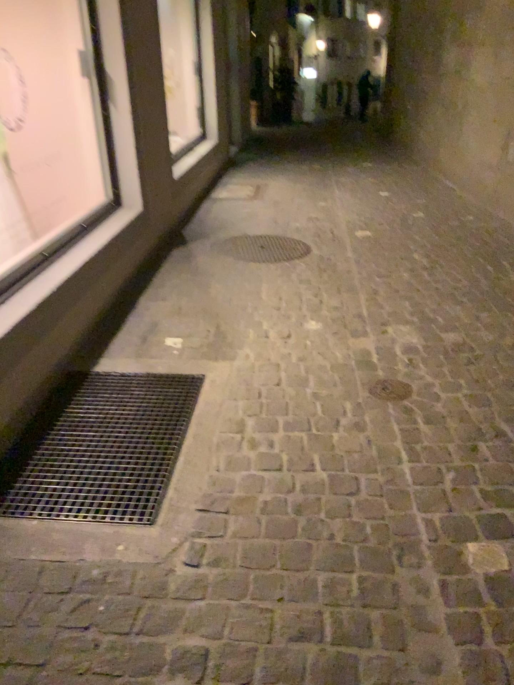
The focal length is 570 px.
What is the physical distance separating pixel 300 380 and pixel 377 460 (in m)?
0.59

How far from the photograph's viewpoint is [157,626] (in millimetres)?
1441

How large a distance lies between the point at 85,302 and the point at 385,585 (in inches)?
80.5

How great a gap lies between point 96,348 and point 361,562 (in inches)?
66.9

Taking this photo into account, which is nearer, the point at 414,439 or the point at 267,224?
the point at 414,439

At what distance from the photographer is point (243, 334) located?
9.46ft

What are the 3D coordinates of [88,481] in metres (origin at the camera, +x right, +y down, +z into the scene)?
(-0.57, 0.50, 1.94)

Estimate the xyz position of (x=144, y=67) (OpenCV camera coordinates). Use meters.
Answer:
(-0.73, -1.76, 3.73)

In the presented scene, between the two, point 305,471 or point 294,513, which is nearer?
point 294,513

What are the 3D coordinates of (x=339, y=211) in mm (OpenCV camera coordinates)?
(718, -1056, 4848)

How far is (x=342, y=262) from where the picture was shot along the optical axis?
378cm

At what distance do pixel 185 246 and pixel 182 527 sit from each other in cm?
267

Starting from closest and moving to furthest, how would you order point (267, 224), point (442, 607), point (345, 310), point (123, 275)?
point (442, 607) → point (345, 310) → point (123, 275) → point (267, 224)

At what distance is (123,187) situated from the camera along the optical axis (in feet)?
12.5

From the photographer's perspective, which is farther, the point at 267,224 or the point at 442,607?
the point at 267,224

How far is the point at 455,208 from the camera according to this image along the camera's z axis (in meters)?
4.71

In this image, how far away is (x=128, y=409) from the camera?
2.31 metres

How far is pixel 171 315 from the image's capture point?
3.09m

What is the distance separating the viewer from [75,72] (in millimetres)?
3473

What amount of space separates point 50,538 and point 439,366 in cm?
172

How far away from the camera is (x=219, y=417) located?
225 cm

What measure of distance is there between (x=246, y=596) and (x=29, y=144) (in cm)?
316

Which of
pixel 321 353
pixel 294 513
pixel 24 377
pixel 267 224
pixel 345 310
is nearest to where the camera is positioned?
pixel 294 513
